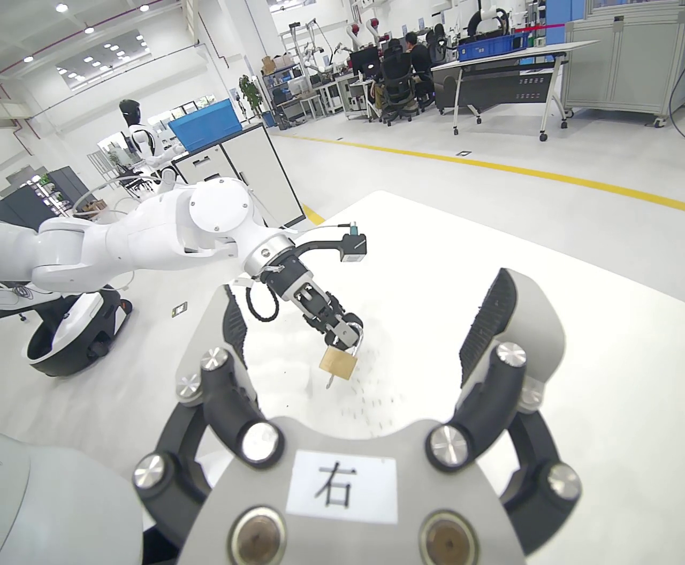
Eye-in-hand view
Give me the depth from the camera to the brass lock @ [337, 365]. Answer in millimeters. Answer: 344 millimeters
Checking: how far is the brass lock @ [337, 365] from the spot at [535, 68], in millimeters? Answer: 3250 millimeters
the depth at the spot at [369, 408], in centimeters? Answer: 35.1 centimeters
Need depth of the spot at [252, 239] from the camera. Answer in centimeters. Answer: 32.6 centimeters
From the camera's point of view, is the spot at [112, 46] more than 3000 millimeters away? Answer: yes
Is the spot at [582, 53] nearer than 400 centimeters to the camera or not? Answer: yes
